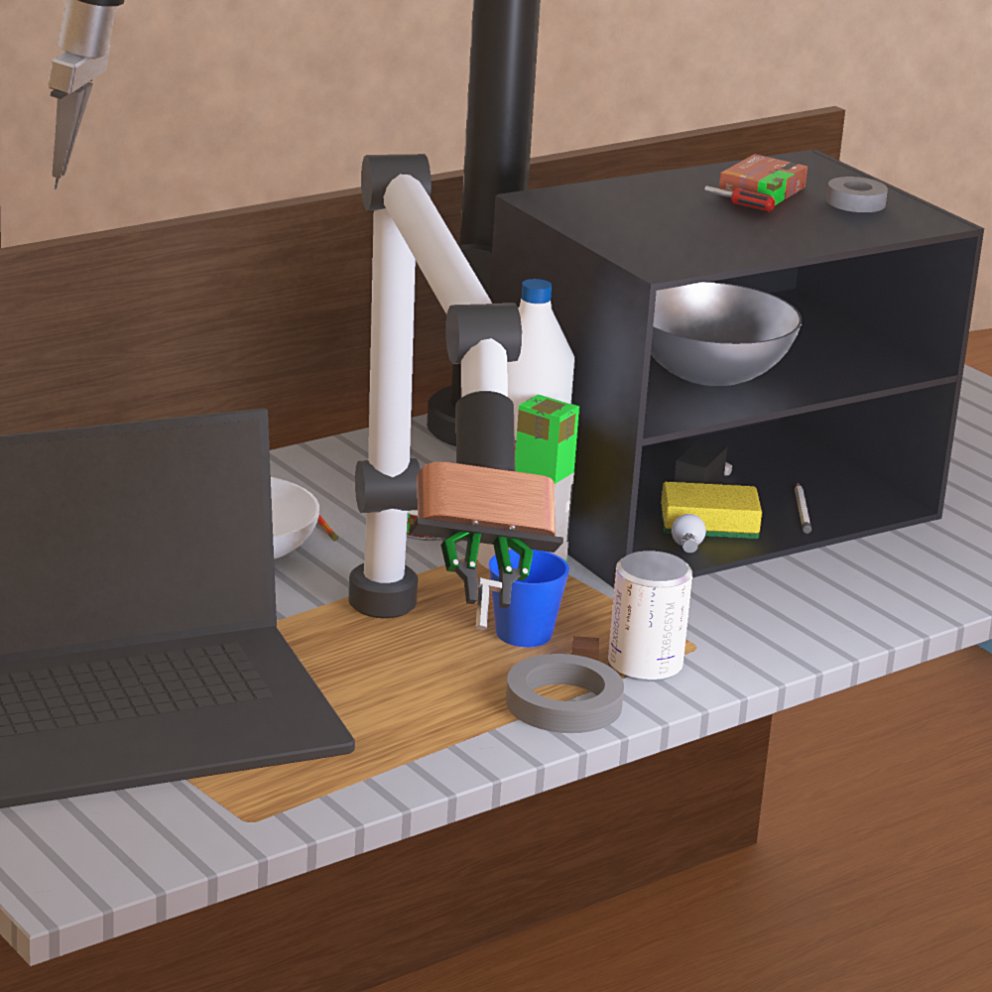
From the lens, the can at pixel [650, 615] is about 8 ft away.
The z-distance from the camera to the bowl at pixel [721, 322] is 10 ft.
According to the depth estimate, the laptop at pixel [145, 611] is 8 ft from the camera.
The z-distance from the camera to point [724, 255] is 9 ft.
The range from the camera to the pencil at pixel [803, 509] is 10 ft.
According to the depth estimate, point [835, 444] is 10 ft from the camera.
